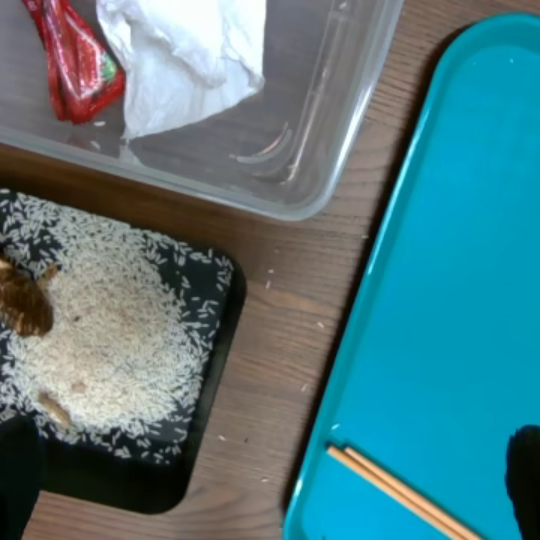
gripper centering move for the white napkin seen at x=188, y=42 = left by 1.9 in, up by 2.7 in
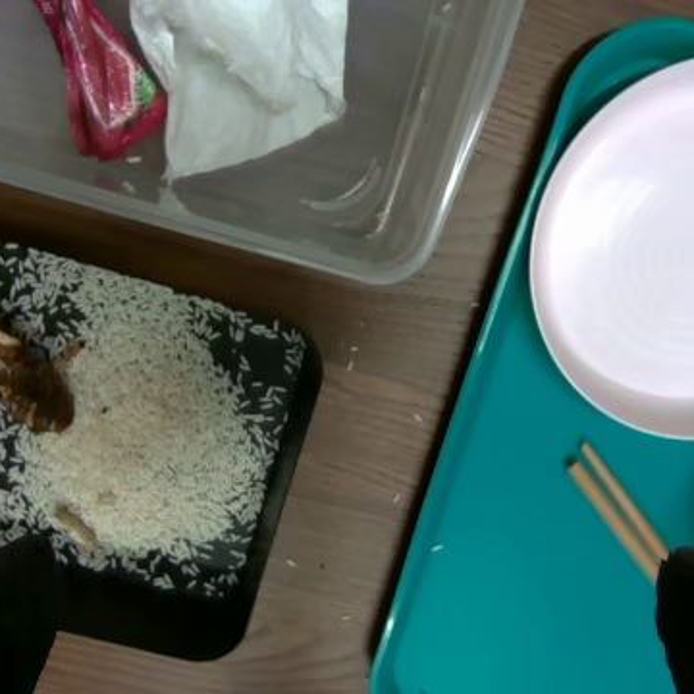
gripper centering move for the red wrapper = left by 4.3 in, up by 2.0 in
